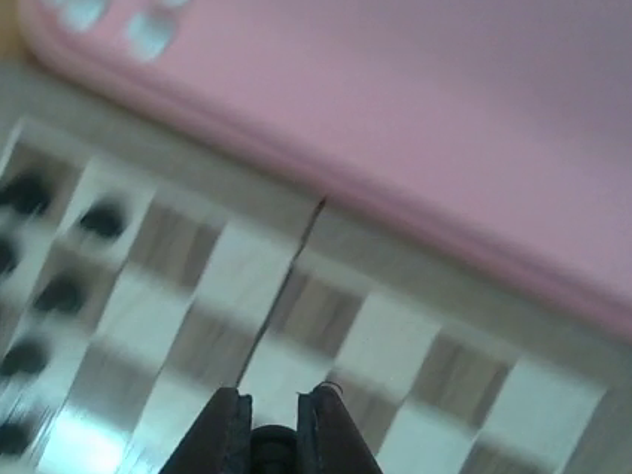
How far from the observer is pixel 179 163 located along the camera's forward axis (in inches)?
8.56

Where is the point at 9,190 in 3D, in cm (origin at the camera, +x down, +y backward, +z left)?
(-1.8, -21.9, 12.0)

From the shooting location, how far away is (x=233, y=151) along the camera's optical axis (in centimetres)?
22.8

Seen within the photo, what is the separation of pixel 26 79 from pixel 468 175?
17.8 cm

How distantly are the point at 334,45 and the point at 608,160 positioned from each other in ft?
0.385

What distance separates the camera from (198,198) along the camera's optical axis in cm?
21.8

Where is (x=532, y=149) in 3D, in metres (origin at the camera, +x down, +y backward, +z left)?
(-0.035, -0.237, -0.086)

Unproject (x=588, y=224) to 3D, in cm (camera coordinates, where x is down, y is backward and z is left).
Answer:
(-0.5, -23.8, -10.7)

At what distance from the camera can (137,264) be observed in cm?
22.0

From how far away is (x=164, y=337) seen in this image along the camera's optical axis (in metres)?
0.222

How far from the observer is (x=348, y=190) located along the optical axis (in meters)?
0.233

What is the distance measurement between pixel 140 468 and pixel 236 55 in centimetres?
16.8

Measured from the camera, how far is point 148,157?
21.8cm

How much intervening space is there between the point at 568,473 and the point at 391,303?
0.090 metres

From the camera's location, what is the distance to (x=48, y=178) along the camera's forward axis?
0.219 m

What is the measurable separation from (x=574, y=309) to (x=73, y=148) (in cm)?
20.2

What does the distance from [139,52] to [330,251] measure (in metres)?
0.113

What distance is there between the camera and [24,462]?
226mm
